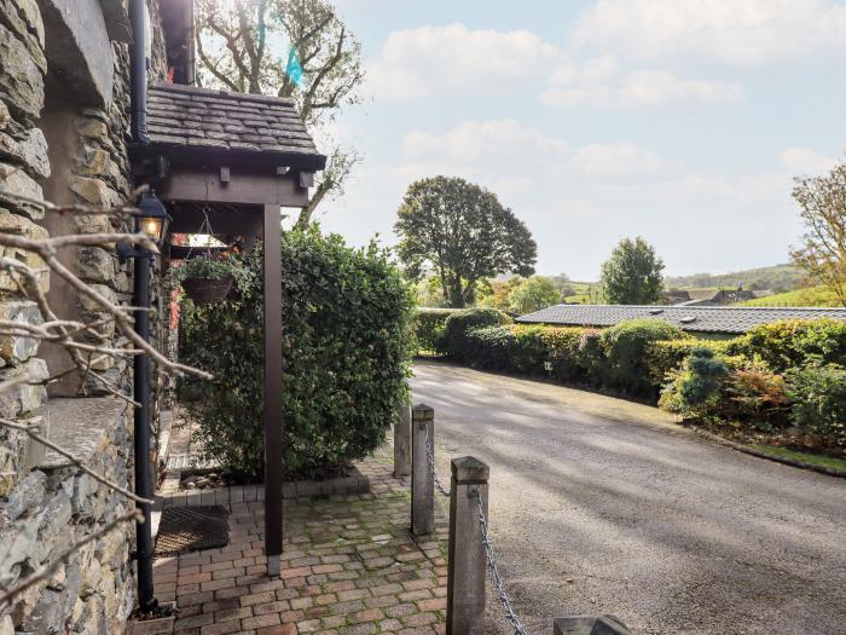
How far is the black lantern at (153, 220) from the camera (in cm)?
403.1
